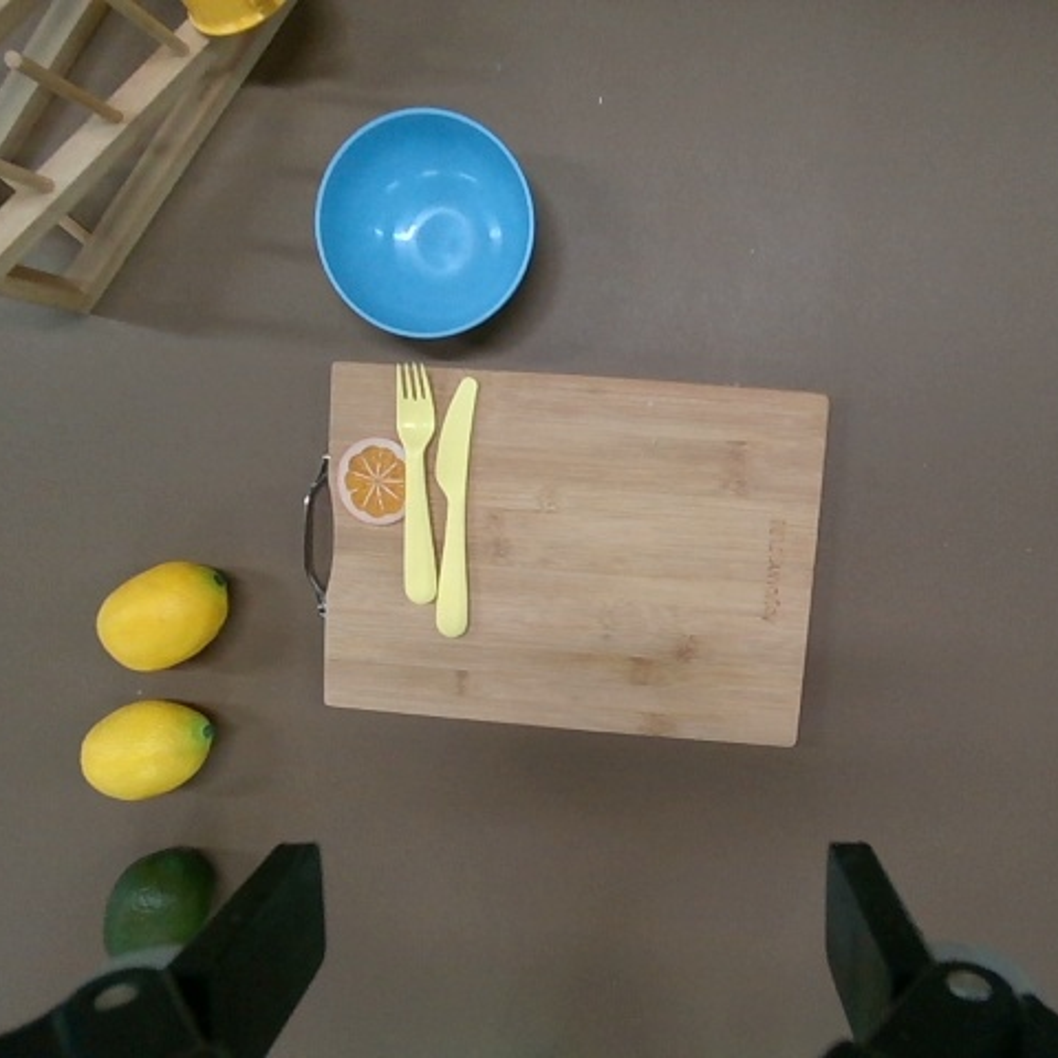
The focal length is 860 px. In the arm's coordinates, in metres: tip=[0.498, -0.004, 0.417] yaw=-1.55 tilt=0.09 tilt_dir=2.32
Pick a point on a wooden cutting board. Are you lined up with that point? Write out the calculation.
Wooden cutting board: at (646, 512)
Spot straight below the gripper: (658, 540)
Offset right in the picture ~ -0.007 m
Offset up in the picture ~ 0.018 m
Picture right, in the arm's axes = (cos(yaw), sin(yaw)) = (cos(-1.55), sin(-1.55)) = (0.021, -1.000)
Picture up, in the arm's axes = (-sin(yaw), cos(yaw)) = (1.000, 0.021)
Move = offset right * picture right + offset up * picture up = -0.007 * (0.021, -1.000) + 0.018 * (1.000, 0.021) = (0.018, 0.007) m
New position = tip + move = (0.498, -0.004) + (0.018, 0.007) = (0.516, 0.003) m
Length of the move = sqrt(0.018**2 + 0.007**2) = 0.019 m
Lined up (within 0.02 m)? 0.019 < 0.02, so yes
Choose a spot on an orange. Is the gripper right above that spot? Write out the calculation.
Orange: at (371, 463)
Spot straight below the gripper: (658, 540)
Offset right in the picture ~ -0.190 m
Offset up in the picture ~ 0.053 m
Picture right, in the arm's axes = (cos(yaw), sin(yaw)) = (cos(-1.55), sin(-1.55)) = (0.021, -1.000)
Picture up, in the arm's axes = (-sin(yaw), cos(yaw)) = (1.000, 0.021)
Move = offset right * picture right + offset up * picture up = -0.190 * (0.021, -1.000) + 0.053 * (1.000, 0.021) = (0.049, 0.191) m
New position = tip + move = (0.498, -0.004) + (0.049, 0.191) = (0.547, 0.187) m
Length of the move = sqrt(0.049**2 + 0.191**2) = 0.197 m
Lined up (within 0.02 m)? 0.197 >= 0.02, so no
